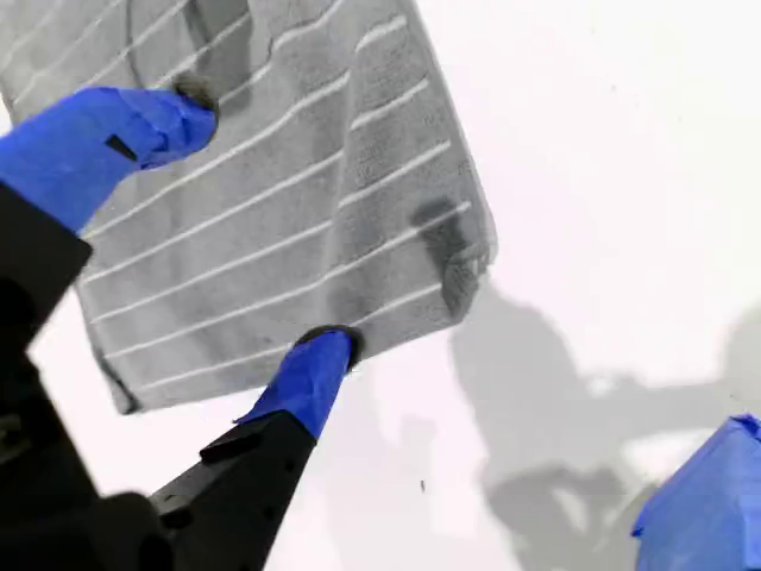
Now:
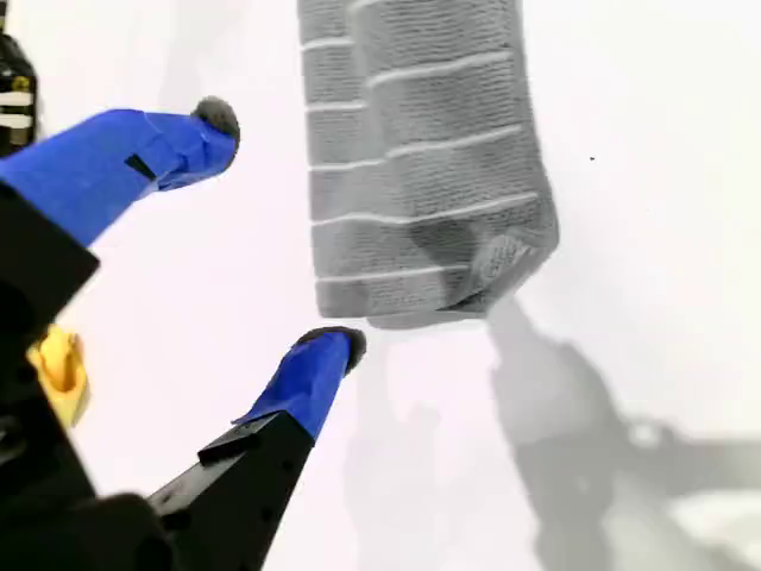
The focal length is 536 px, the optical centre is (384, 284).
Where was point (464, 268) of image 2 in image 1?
moved
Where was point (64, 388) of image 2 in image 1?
out of view
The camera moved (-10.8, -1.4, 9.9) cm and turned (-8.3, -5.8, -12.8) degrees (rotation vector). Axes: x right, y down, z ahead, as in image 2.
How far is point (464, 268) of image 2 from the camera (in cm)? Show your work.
In image 1: it moved, so can't triangulate
Depth by eye ≈ 21.5 cm
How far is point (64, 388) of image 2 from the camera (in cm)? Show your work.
In image 1: out of view, so can't triangulate
Depth by eye ≈ 51.5 cm
